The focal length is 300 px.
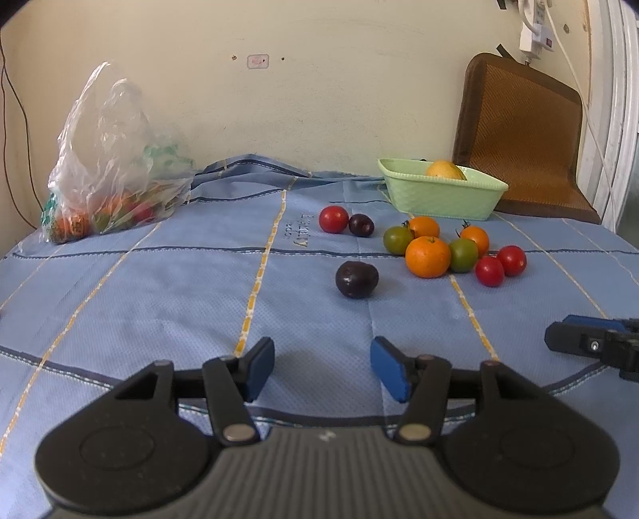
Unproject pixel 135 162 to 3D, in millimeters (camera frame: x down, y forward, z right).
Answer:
(-149, 314, -255)

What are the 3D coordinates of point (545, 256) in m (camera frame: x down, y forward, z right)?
(-0.021, 0.269, 0.246)

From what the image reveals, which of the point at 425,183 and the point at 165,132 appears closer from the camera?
the point at 425,183

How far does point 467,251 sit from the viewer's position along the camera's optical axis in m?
0.226

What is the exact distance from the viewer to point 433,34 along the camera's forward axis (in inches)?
13.71

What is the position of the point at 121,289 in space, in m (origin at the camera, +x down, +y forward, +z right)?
(0.013, 0.207, -0.173)

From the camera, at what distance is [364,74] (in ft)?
1.276

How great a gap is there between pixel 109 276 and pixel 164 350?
0.129m

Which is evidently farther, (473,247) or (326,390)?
(473,247)

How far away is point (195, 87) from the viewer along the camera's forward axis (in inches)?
14.43

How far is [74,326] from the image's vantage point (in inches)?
6.49

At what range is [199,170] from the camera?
44.3cm

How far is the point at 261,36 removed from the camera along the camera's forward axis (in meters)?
0.336

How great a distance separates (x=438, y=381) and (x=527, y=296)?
184mm

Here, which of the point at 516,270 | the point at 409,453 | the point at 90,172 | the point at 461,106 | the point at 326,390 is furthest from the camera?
the point at 461,106

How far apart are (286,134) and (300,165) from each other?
0.057 metres

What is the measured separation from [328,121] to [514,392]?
46.0 cm

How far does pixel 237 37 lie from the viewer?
1.085ft

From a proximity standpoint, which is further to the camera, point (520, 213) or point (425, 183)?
point (520, 213)

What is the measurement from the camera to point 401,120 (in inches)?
17.23

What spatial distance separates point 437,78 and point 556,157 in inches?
12.86

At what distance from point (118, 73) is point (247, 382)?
21.26 inches

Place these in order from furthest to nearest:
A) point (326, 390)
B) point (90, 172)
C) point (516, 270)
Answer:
point (90, 172) → point (516, 270) → point (326, 390)
